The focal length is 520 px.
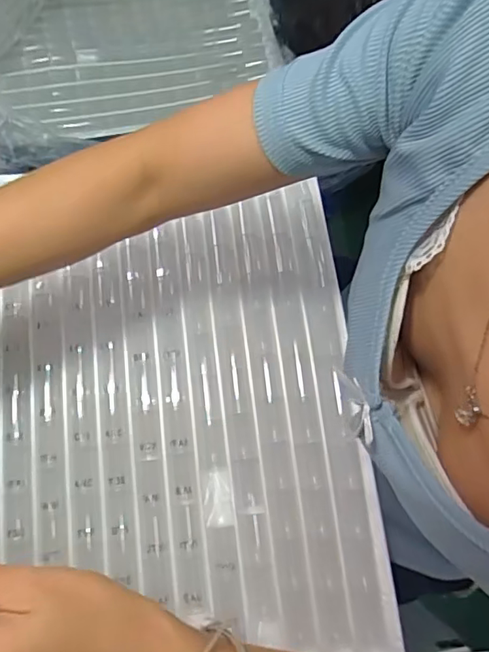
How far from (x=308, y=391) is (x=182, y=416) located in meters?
0.109

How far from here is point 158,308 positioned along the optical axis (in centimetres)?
44.9

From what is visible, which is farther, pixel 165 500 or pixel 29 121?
pixel 29 121

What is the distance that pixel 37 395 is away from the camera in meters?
0.426

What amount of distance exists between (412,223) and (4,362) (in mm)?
343

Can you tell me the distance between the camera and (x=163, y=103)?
79.8cm

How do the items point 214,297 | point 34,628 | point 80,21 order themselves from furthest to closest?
point 80,21 → point 214,297 → point 34,628

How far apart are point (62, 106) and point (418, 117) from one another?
688 mm

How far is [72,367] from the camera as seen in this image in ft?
1.429

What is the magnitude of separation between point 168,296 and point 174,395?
0.086 metres

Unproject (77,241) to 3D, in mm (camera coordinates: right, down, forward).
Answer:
(-102, -51, 302)

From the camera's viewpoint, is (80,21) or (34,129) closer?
(34,129)

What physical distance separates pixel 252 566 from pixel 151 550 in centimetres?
8.0

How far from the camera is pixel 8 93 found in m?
0.748

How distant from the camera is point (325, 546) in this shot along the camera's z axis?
41.9 cm

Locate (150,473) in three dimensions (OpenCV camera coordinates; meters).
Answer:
(-0.079, 0.120, 0.419)

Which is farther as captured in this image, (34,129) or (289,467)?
(34,129)

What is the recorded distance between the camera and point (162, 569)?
0.399m

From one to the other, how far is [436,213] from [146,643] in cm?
24.0

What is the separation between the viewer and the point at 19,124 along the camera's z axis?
2.251ft

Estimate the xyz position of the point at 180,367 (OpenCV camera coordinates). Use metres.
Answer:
(-0.058, 0.035, 0.442)

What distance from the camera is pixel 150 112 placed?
0.792 metres

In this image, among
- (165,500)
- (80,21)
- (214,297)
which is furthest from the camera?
(80,21)
